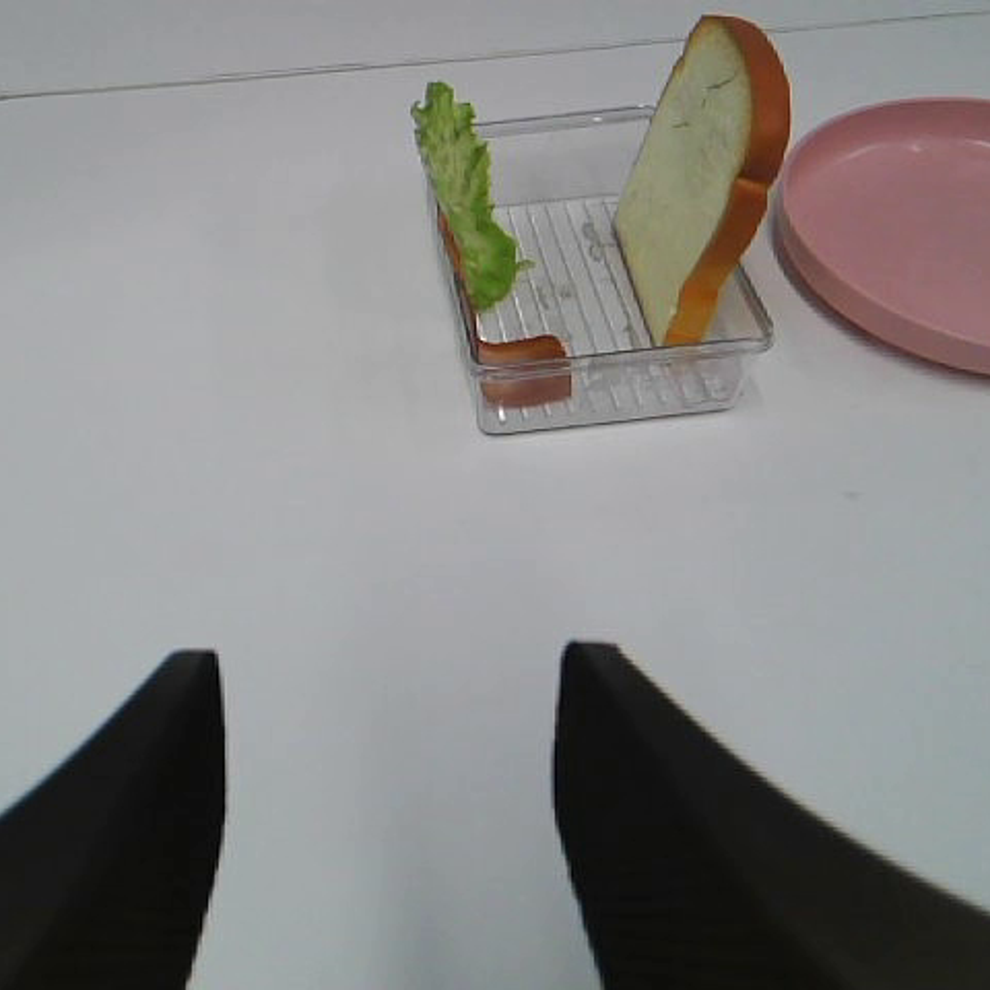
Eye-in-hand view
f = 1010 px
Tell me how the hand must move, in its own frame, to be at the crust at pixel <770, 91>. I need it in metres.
0.162 m to the right, then 0.061 m up, then 0.337 m forward
